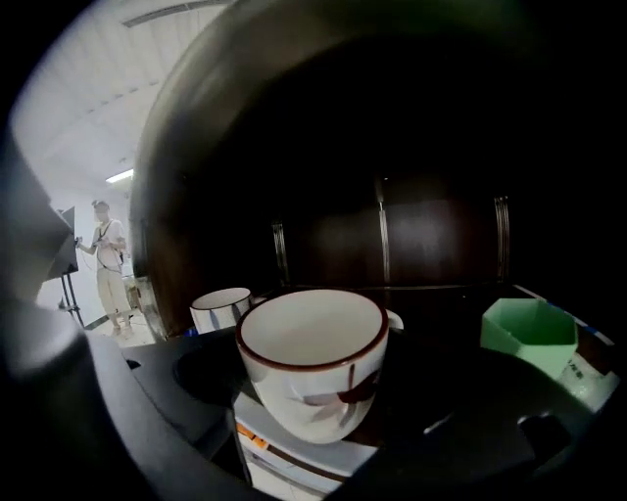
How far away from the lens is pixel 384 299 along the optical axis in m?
0.331

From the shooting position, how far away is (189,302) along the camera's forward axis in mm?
253

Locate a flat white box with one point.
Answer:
(293,445)

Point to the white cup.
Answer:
[314,357]

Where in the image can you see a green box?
(529,337)
